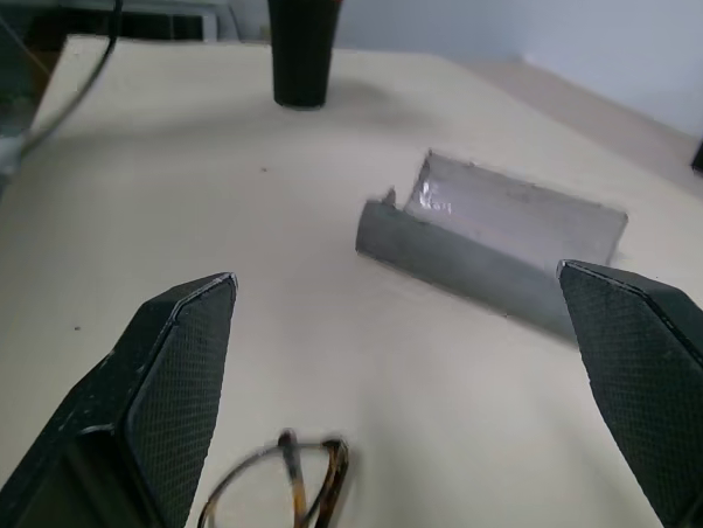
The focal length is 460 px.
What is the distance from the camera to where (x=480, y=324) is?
259 mm

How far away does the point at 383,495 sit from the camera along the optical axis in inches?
6.87

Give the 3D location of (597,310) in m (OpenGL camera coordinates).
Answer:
(0.046, -0.009, -0.086)

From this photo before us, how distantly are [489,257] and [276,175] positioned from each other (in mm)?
190

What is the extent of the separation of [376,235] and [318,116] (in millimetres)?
259

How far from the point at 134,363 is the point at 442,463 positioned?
0.156 meters

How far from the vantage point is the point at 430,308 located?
0.265 meters

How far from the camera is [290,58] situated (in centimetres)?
46.7

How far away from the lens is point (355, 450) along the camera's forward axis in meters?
0.188

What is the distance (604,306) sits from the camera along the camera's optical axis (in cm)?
8.3

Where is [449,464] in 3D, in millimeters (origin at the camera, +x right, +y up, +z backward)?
(40, -81, -187)

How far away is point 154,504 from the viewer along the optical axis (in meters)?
0.062

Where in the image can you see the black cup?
(303,48)

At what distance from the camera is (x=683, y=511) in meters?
0.064

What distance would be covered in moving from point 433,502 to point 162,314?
0.145 metres

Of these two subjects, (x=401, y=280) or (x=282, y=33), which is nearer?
(x=401, y=280)

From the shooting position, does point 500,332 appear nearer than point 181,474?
No

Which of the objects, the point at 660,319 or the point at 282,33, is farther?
the point at 282,33
